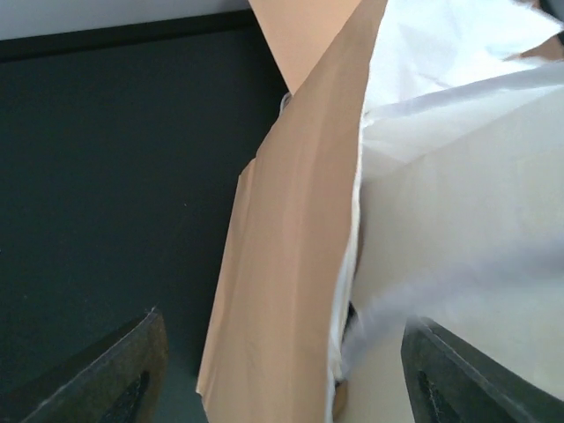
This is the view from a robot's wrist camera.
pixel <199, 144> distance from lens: 37.1 centimetres.
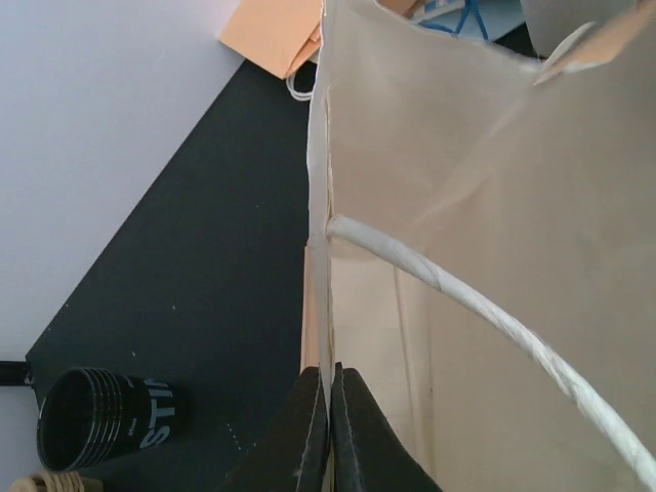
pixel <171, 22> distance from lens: 51.5 centimetres.
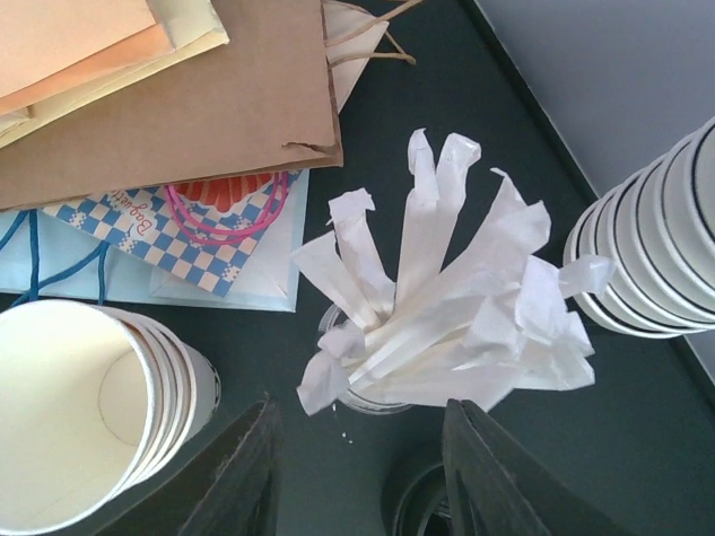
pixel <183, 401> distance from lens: 21.1 centimetres.
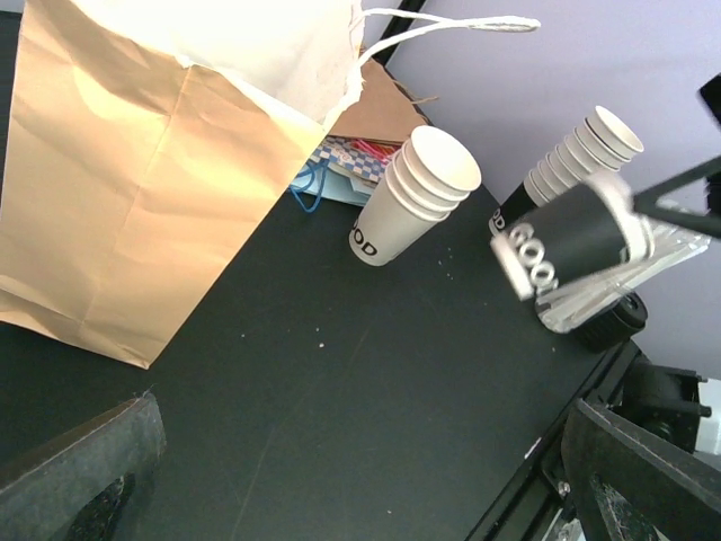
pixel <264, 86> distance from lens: 38.6 centimetres.
